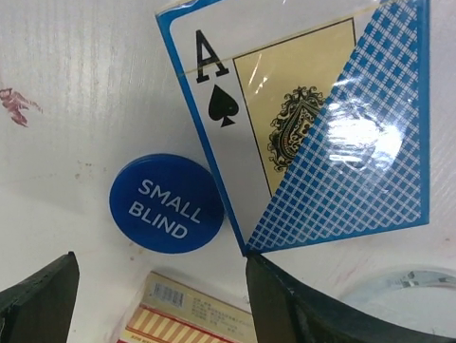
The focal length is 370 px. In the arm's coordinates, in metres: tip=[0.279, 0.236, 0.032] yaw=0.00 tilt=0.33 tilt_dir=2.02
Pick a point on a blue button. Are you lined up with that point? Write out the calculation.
Blue button: pixel (165, 200)
Where the gripper would land: (169, 235)
Gap right in the picture ≈ -0.001 m
Gap up in the picture ≈ 0.019 m
Picture right, in the arm's axes = (cos(yaw), sin(yaw)) = (cos(0.00), sin(0.00)) = (1.000, 0.000)
Picture up, in the arm's axes = (-sin(yaw), cos(yaw)) = (0.000, 1.000)
Move = gap right × picture right + gap up × picture up = -0.001 × (1.000, 0.000) + 0.019 × (0.000, 1.000) = (-0.001, 0.019) m
Target = tip + move = (0.279, 0.236) + (-0.001, 0.019) = (0.278, 0.255) m
Length of the move = √((-0.001)² + 0.019²) = 0.019 m
Lined up (within 0.02 m)? 0.019 < 0.02, so yes
